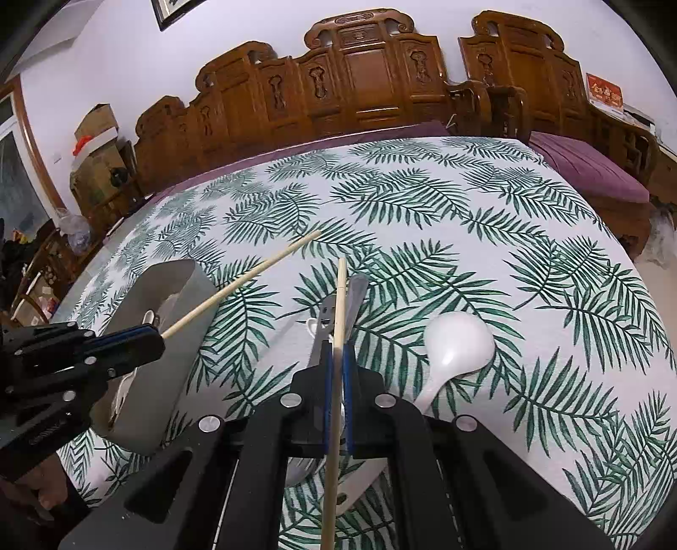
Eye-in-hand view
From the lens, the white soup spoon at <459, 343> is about 0.16 meters away.
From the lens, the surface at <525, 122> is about 0.45 meters away.
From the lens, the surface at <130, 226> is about 0.69 meters away.
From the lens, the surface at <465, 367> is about 0.15 meters away.
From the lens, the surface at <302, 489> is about 0.13 meters away.
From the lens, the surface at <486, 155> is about 0.40 meters away.
